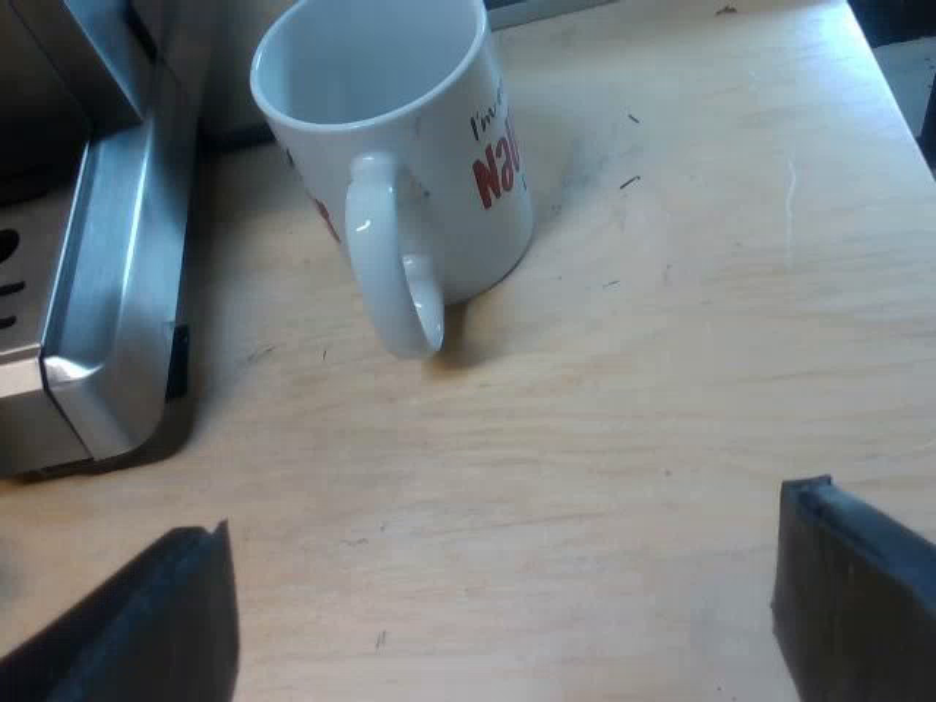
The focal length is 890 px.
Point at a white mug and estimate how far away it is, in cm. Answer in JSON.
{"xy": [402, 146], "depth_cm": 28.2}
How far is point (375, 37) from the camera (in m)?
0.33
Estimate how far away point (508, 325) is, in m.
0.34
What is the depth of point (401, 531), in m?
0.30
